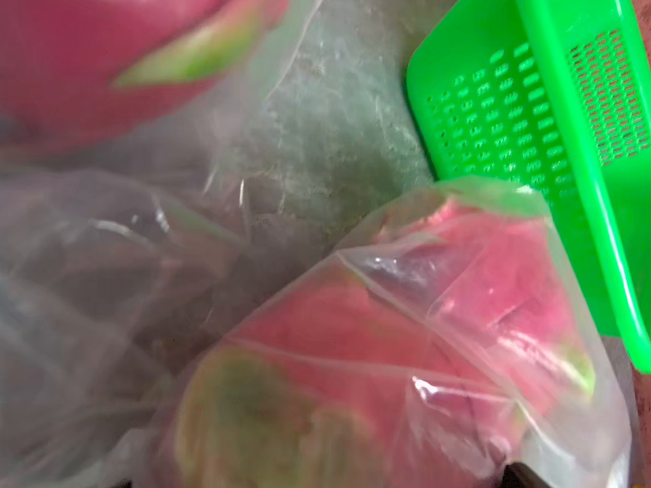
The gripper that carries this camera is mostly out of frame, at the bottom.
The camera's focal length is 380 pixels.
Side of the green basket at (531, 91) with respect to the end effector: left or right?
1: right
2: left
1
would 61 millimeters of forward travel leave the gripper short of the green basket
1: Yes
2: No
1
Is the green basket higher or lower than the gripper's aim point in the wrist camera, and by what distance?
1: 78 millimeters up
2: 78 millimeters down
1
